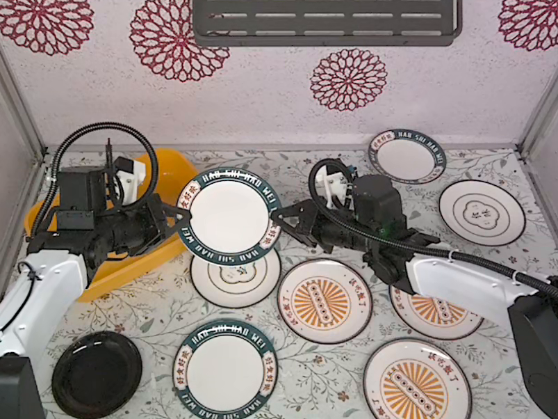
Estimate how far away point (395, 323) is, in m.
0.96
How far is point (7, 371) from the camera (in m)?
0.44
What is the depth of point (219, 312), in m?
0.97
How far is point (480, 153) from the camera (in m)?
1.25
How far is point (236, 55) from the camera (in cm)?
111.2
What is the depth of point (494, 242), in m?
1.06
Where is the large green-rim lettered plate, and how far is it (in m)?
(224, 370), 0.893 m
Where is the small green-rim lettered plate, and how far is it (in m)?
(405, 155), 1.231 m
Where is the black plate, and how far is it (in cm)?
(99, 372), 88.3 cm
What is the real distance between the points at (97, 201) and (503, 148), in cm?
98.8
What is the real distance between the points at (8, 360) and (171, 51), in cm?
78.8
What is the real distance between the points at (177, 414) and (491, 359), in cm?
55.5
